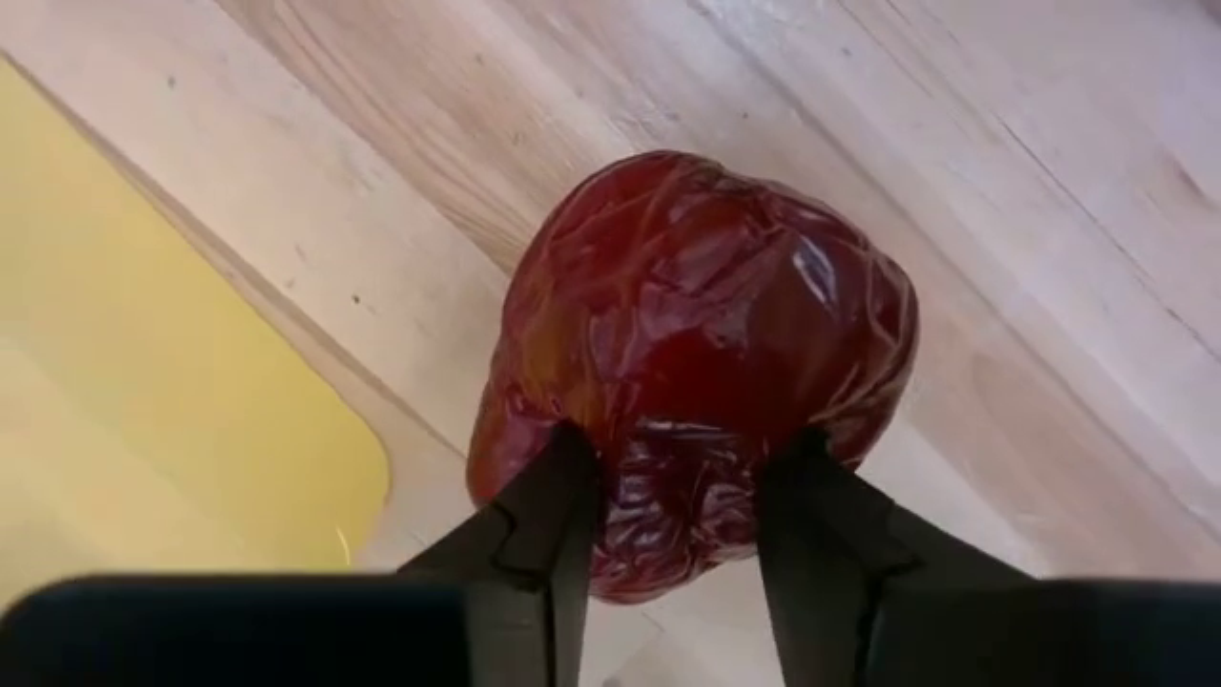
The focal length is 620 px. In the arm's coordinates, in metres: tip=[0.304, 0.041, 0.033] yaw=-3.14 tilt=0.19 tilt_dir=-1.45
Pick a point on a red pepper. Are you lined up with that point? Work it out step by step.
Red pepper: at (710, 327)
Spot straight below the gripper: (671, 450)
Error right in the picture ≈ 0.004 m
Error up in the picture ≈ 0.024 m
Picture right, in the arm's axes = (cos(yaw), sin(yaw)) = (cos(-3.14), sin(-3.14)) = (-1.000, -0.002)
Picture up, in the arm's axes = (-sin(yaw), cos(yaw)) = (0.002, -1.000)
Move = error right · picture right + error up · picture up = 0.004 · (-1.000, -0.002) + 0.024 · (0.002, -1.000) = (-0.004, -0.024) m
Goal = tip + move = (0.304, 0.041) + (-0.004, -0.024) = (0.300, 0.017) m
Length of the move = √((-0.004)² + (-0.024)²) = 0.024 m
Lined up (within 0.02 m)? 0.024 ≥ 0.02, so no
